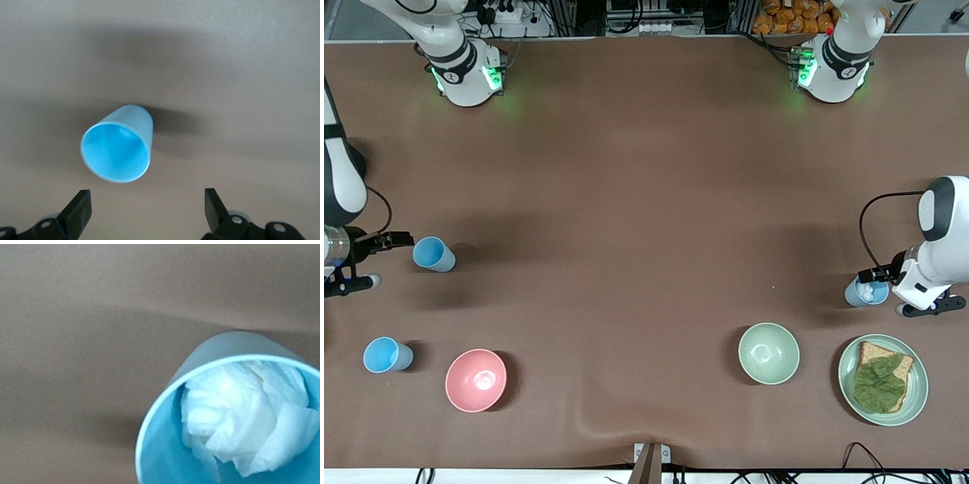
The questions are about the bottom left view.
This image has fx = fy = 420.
- lens-to-crumpled white wad at (250, 415) distance: 169 mm
- point (101, 402) depth value: 229 mm
- depth to point (131, 467): 238 mm
- real distance point (160, 370) to the crumpled white wad at (250, 415): 65 mm
